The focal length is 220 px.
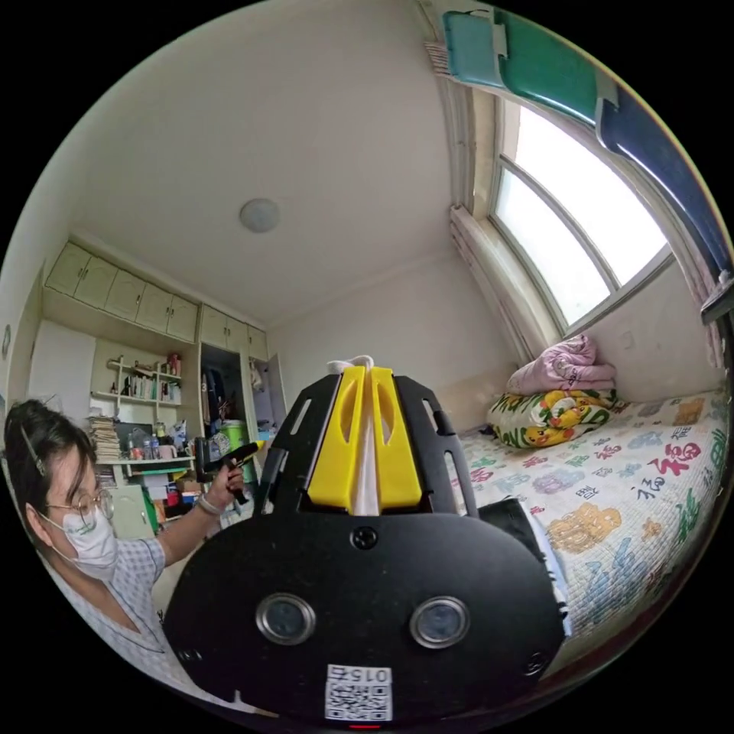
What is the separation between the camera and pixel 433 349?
3.06 m

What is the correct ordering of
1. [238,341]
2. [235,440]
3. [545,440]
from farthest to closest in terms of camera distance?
[238,341]
[235,440]
[545,440]

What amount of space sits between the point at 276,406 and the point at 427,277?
11.672 feet

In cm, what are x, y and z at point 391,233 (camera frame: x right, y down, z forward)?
(33.3, -203.7, 279.7)

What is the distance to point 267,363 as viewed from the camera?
4.16 m

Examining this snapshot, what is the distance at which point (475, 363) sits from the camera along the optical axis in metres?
2.82

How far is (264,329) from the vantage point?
4.27m

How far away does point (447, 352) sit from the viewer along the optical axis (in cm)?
298.6

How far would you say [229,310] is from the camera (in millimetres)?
3424

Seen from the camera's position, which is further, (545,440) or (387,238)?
(387,238)

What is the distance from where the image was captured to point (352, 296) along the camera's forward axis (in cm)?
378.6

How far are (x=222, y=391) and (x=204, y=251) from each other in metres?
2.24

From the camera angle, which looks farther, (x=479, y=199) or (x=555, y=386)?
(x=479, y=199)

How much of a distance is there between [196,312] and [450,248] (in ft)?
14.63

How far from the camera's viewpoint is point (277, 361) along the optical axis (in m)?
4.03

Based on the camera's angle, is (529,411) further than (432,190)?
No

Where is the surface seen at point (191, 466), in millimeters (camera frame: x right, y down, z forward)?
(-2305, 1228, 2088)

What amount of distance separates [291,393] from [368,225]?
2.98 m

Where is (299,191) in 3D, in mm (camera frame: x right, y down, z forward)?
(-808, -2107, 1928)

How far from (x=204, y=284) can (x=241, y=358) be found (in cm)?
143.5

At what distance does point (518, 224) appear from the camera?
1.88 m

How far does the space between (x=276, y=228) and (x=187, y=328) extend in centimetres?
206.2

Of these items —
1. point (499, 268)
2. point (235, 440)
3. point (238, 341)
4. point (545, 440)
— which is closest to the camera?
point (545, 440)
